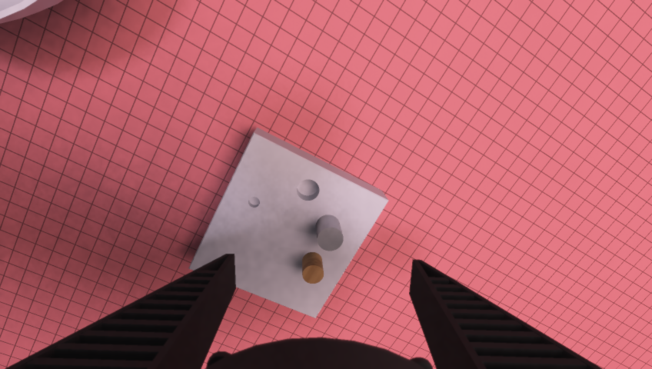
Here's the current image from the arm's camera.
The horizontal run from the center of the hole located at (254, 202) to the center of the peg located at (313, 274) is 4cm.
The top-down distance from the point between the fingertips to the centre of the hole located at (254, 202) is 3cm.
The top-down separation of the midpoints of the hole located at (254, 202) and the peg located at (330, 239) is 4cm.
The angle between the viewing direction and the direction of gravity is 19°.
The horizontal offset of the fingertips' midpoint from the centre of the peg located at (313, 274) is 2cm.
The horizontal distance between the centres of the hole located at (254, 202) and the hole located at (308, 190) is 3cm.
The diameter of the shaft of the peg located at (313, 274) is 1cm.
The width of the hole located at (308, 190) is 1cm.
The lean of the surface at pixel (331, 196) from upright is 90°.
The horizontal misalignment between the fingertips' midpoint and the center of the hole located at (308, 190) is 2cm.
